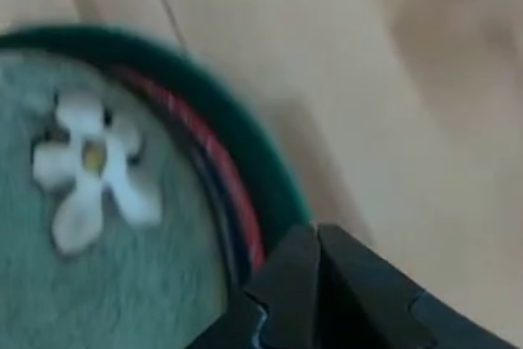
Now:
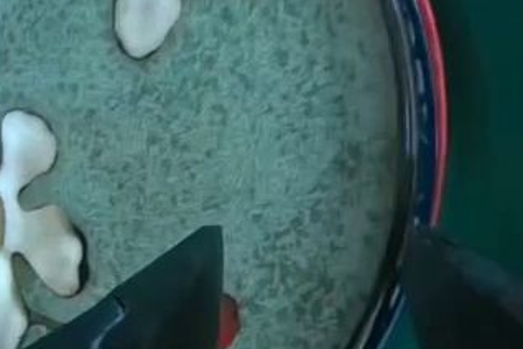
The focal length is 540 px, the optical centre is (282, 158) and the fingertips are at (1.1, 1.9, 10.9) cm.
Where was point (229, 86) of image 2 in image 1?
[126, 294]
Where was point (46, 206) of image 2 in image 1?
out of view
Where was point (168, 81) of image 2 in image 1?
[83, 277]
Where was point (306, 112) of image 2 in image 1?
[174, 326]
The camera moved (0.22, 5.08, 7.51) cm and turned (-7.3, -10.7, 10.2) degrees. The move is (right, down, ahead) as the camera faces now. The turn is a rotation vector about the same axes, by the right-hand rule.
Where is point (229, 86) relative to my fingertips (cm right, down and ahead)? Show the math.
Match in image 1: (126, 294)
Lens distortion: small
Without the rotation = (126, 294) rotated by (7.3, 10.7, -10.2) degrees = (252, 235)
Parallax in y = 235 − 86 = 149 px
Pixels from centre = 235 − 158 = 77 px
Depth = (focal length × move down − pixels from centre × move ahead) / parallax = (540 × 5.08 − 77 × 7.51) / 149 = (2743.2 − 578.27) / 149 = 2164.93 / 149 = 14.5 cm
Right of the camera = (x − centre x) × depth / focal length = (229 − 282) × 14.5 / 540 = -1.4 cm
Down from the camera = (y − centre y) × depth / focal length = (86 − 158) × 14.5 / 540 = -1.9 cm
Offset = (right, down, depth) − fingertips = (-1.4, -1.9, 14.5) − (1.1, 1.9, 10.9) = (-2.5, -3.8, 3.6) cm
If I closed now, would that point be between the fingertips? no
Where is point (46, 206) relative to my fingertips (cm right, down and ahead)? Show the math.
Match in image 1: out of view, so can't triangulate
Depth ≈ 18.1 cm
Right of the camera = (x − centre x) × depth / focal length = (46 − 282) × 18.1 / 540 = -7.9 cm
Down from the camera = (y − centre y) × depth / focal length = (206 − 158) × 18.1 / 540 = 1.6 cm
Offset = (right, down, depth) − fingertips = (-7.9, 1.6, 18.1) − (1.1, 1.9, 10.9) = (-9.0, -0.3, 7.2) cm
If I closed now, would that point be between the fingertips? no
